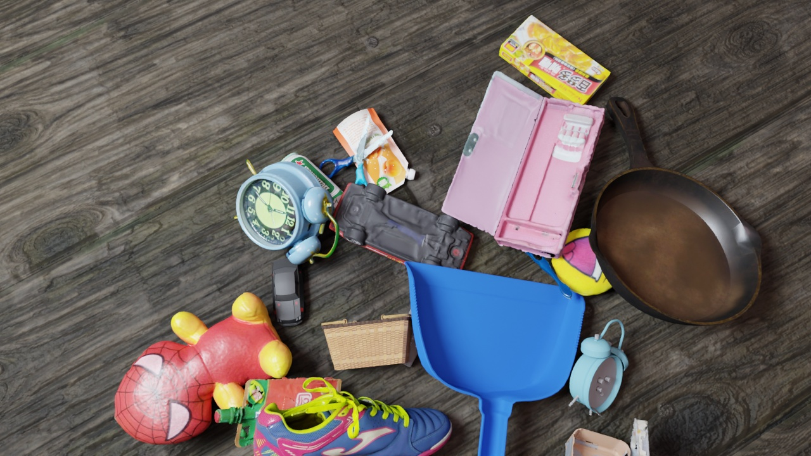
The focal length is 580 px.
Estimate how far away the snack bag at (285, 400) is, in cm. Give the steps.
Endpoints: (234, 444), (341, 380)
Real size ≈ 15.0 cm
Size in the image = √((341 − 234)² + (444 − 380)²) = 125 px
Depth = focal length × real size / size in the image = 580 × 15.0 / 125 = 69.6 cm
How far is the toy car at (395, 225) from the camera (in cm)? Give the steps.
Endpoints: (338, 203), (467, 257)
Real size ≈ 18.9 cm
Size in the image = √((467 − 338)² + (257 − 203)²) = 140 px
Depth = focal length × real size / size in the image = 580 × 18.9 / 140 = 78.3 cm
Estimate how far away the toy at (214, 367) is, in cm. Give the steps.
Endpoints: (116, 420), (269, 316)
Real size ≈ 23.1 cm
Size in the image = √((269 − 116)² + (420 − 316)²) = 185 px
Depth = focal length × real size / size in the image = 580 × 23.1 / 185 = 72.4 cm
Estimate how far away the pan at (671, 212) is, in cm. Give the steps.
Endpoints: (609, 111), (760, 267)
Real size ≈ 29.5 cm
Size in the image = √((760 − 609)² + (267 − 111)²) = 217 px
Depth = focal length × real size / size in the image = 580 × 29.5 / 217 = 78.8 cm
